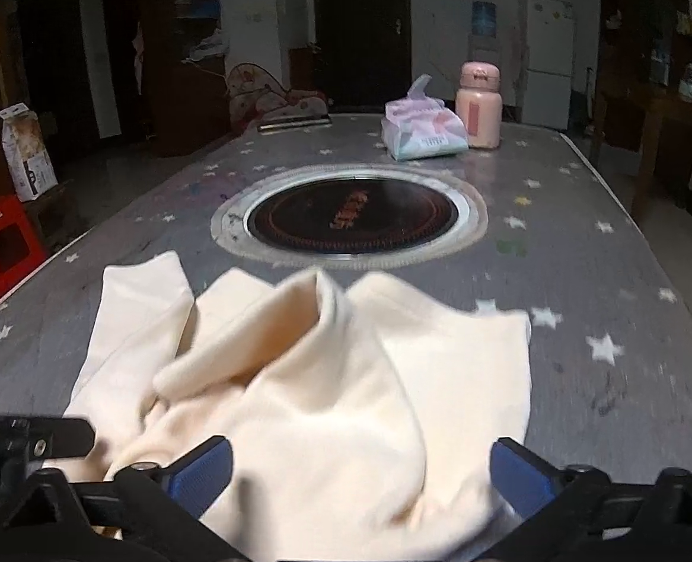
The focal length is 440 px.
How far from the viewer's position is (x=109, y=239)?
48.5 centimetres

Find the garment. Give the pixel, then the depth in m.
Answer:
(331, 388), 0.209 m

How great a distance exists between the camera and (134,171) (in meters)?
3.390

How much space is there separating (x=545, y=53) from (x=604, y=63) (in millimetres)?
754

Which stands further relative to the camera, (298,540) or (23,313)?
(23,313)

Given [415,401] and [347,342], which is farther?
[415,401]

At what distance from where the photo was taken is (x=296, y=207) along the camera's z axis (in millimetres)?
520

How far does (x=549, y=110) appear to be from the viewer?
3.853 metres

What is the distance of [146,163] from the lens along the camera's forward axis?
354.9cm

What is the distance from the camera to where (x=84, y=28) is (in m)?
3.580

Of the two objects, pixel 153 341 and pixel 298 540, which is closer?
pixel 298 540

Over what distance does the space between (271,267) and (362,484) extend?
25.0 cm

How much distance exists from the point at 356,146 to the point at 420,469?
2.118 feet

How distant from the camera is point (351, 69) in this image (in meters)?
4.488

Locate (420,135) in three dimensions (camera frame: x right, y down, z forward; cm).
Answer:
(11.0, -22.3, 63.8)

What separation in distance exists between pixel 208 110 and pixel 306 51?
1.197 metres

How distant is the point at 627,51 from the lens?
10.474 feet

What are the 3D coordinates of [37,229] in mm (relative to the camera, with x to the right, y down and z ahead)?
(-1477, -297, 1732)
